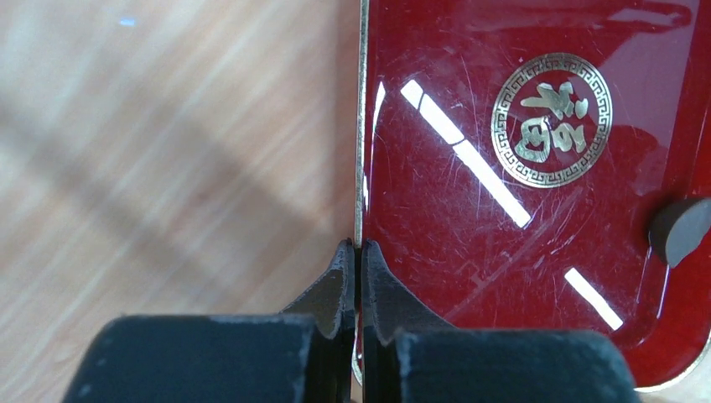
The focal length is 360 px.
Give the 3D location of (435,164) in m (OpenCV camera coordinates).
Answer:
(0.030, -0.017, 0.149)

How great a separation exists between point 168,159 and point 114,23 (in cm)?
5.0

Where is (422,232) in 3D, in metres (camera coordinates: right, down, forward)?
(0.026, 0.012, 0.155)

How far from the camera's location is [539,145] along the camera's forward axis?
15.3 centimetres

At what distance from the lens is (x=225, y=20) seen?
5.13 inches

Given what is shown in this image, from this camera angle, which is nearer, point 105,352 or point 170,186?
point 105,352

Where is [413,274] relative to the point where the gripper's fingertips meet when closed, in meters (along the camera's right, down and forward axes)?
(0.024, 0.013, 0.009)

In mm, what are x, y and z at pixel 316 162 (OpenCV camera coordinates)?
(-18, -17, 145)

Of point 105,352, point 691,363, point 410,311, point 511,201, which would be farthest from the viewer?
point 691,363

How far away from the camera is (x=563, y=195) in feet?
0.52

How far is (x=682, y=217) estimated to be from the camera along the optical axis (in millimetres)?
158

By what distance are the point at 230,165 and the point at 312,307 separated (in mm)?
82

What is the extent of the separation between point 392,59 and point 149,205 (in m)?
0.11

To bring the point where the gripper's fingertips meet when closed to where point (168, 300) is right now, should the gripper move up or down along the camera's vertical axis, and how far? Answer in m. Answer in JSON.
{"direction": "down", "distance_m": 0.022}

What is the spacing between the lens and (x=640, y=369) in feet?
0.58

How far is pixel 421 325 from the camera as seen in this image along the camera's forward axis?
0.238 feet

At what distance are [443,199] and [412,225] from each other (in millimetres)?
17

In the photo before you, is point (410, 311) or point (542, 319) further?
point (542, 319)

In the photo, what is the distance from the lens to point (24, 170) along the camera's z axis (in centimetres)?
13.2

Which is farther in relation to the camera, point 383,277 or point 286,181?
point 286,181

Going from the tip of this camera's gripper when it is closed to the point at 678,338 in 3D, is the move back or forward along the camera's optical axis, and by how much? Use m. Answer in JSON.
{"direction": "forward", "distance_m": 0.029}

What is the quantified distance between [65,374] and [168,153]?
105 mm

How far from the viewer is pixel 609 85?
15.1 centimetres

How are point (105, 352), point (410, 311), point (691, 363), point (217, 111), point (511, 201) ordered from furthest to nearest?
point (691, 363), point (511, 201), point (217, 111), point (410, 311), point (105, 352)

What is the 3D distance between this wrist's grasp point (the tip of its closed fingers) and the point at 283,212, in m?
0.03

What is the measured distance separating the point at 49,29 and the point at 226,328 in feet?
0.49

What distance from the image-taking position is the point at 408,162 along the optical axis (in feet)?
0.48
